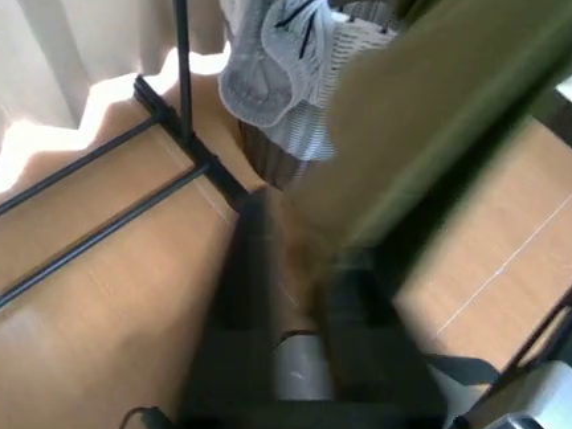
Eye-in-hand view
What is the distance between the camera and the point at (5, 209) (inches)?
Approximately 31.1 in.
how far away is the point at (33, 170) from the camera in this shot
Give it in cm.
Approximately 83.3 cm.
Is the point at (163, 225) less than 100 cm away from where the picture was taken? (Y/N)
Y.
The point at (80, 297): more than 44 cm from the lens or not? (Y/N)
Y.
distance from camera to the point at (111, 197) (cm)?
Approximately 84.9 cm.
